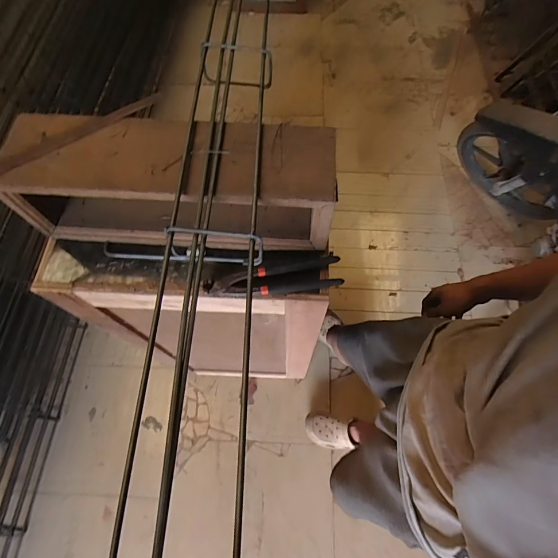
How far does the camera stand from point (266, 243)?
0.578 metres

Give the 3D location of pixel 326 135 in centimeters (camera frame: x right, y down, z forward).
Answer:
(6.8, -20.5, 50.1)

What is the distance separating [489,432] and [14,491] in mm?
1562

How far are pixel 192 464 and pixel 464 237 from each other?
153.2 cm

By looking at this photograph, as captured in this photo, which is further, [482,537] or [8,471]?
[8,471]

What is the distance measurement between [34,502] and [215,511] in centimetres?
64.8

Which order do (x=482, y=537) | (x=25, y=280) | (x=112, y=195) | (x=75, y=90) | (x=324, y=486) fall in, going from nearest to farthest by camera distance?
(x=482, y=537) → (x=112, y=195) → (x=25, y=280) → (x=324, y=486) → (x=75, y=90)

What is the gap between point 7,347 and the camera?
123.8 cm

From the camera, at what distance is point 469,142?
1.536 metres

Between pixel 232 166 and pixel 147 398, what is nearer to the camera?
pixel 232 166

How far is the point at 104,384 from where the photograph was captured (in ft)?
4.641

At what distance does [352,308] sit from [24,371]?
1.297m

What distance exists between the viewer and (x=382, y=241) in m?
1.657

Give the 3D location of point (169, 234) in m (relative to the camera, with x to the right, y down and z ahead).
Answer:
(-0.132, -0.054, 0.422)

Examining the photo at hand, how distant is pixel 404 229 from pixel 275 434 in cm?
108.7

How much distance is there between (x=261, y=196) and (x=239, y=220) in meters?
0.130

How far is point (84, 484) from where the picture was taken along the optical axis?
50.48 inches

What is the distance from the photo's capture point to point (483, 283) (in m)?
0.569

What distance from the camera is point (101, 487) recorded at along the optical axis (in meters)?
1.287

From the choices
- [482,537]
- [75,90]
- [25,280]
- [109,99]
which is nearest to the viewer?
[482,537]

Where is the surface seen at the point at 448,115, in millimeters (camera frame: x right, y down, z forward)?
(990, -953, 2046)

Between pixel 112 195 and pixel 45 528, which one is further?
pixel 45 528

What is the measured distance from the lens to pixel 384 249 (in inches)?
64.63
